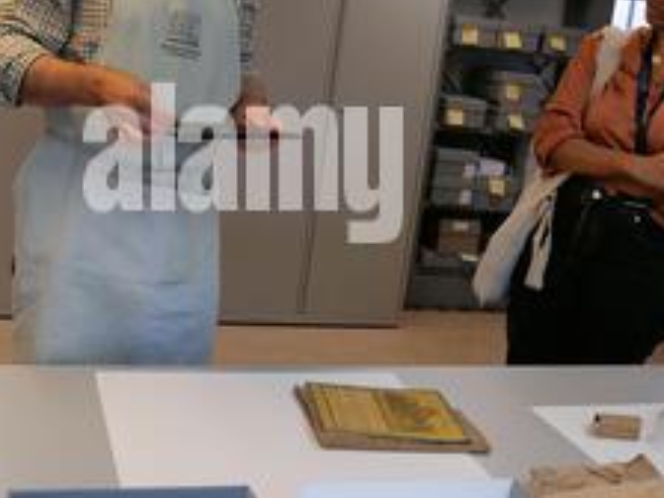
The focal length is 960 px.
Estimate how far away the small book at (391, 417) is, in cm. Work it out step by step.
Edge pixels: (303, 414), (474, 425)
Actual size ~ 23.7 cm
Apparent size = sqrt((474 - 303)**2 + (425 - 414)**2) = 171 px
Depth = focal length * actual size / apparent size = 960 * 23.7 / 171 = 133.1 cm
